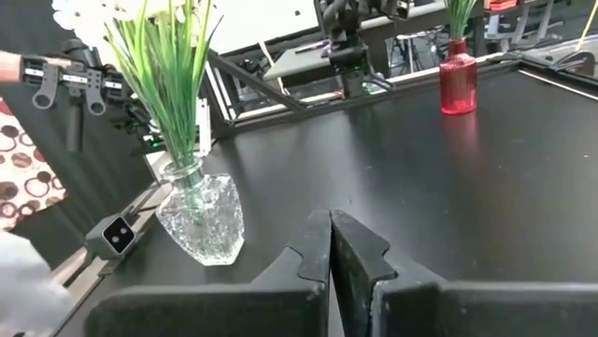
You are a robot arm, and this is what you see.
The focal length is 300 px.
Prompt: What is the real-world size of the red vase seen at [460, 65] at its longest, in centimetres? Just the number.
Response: 12.3

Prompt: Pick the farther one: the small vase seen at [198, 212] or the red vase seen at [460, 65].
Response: red vase

